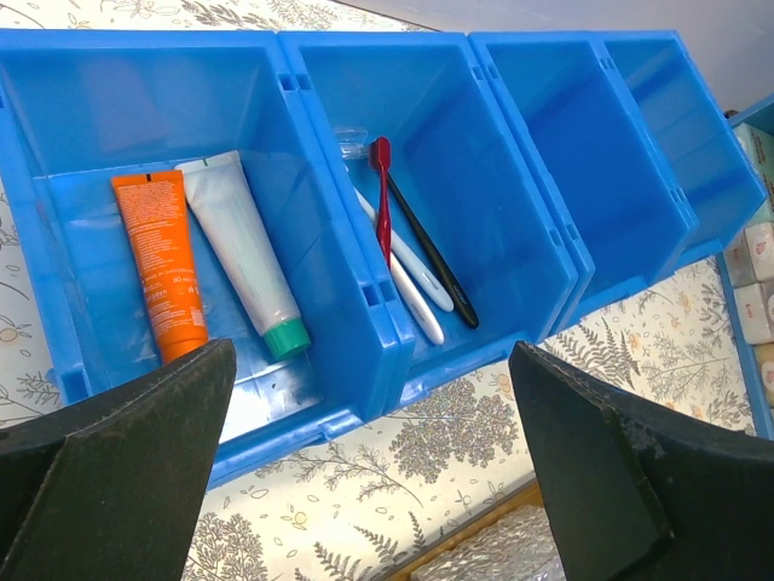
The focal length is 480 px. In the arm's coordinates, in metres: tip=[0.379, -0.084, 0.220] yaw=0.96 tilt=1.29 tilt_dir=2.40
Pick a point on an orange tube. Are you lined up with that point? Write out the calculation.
Orange tube: pixel (151, 199)
Spot straight below the gripper: (250, 422)
Offset right in the image ~ -0.085 m
Offset up in the image ~ 0.137 m
Image right, in the arm's axes = (cos(yaw), sin(yaw)) = (cos(0.96), sin(0.96)) = (0.574, 0.819)
Image up, in the arm's axes = (-sin(yaw), cos(yaw)) = (-0.819, 0.574)
Move = offset right * image right + offset up * image up = -0.085 * (0.574, 0.819) + 0.137 * (-0.819, 0.574) = (-0.161, 0.009) m
New position = tip + move = (0.379, -0.084) + (-0.161, 0.009) = (0.218, -0.075) m
Length of the move = sqrt((-0.161)**2 + 0.009**2) = 0.161 m
Lined up (within 0.02 m)? 0.161 >= 0.02, so no
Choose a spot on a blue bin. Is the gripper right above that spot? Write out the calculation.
Blue bin: pixel (415, 90)
Spot straight below the gripper: (250, 422)
Offset right in the image ~ 0.084 m
Offset up in the image ~ 0.248 m
Image right, in the arm's axes = (cos(yaw), sin(yaw)) = (cos(0.96), sin(0.96)) = (0.574, 0.819)
Image up, in the arm's axes = (-sin(yaw), cos(yaw)) = (-0.819, 0.574)
Move = offset right * image right + offset up * image up = 0.084 * (0.574, 0.819) + 0.248 * (-0.819, 0.574) = (-0.155, 0.211) m
New position = tip + move = (0.379, -0.084) + (-0.155, 0.211) = (0.224, 0.127) m
Length of the move = sqrt((-0.155)**2 + 0.211**2) = 0.262 m
Lined up (within 0.02 m)? 0.262 >= 0.02, so no
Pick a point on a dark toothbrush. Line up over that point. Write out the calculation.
Dark toothbrush: pixel (444, 272)
Spot straight below the gripper: (250, 422)
Offset right in the image ~ 0.147 m
Offset up in the image ~ 0.132 m
Image right, in the arm's axes = (cos(yaw), sin(yaw)) = (cos(0.96), sin(0.96)) = (0.574, 0.819)
Image up, in the arm's axes = (-sin(yaw), cos(yaw)) = (-0.819, 0.574)
Move = offset right * image right + offset up * image up = 0.147 * (0.574, 0.819) + 0.132 * (-0.819, 0.574) = (-0.024, 0.196) m
New position = tip + move = (0.379, -0.084) + (-0.024, 0.196) = (0.355, 0.112) m
Length of the move = sqrt((-0.024)**2 + 0.196**2) = 0.197 m
Already lined up (within 0.02 m)? 0.197 >= 0.02, so no
